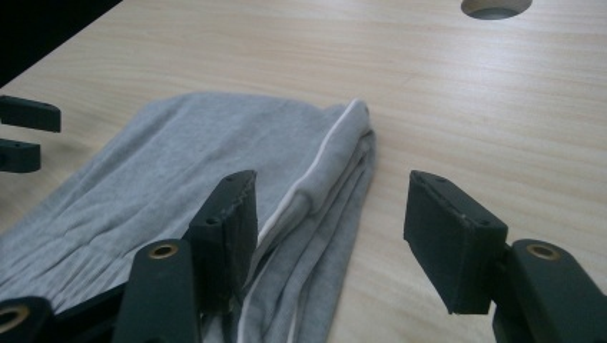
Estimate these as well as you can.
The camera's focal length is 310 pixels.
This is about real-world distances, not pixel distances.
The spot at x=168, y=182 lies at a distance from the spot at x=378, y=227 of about 141mm.
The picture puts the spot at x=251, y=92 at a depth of 270mm.
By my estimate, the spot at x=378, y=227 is 170mm from the camera.
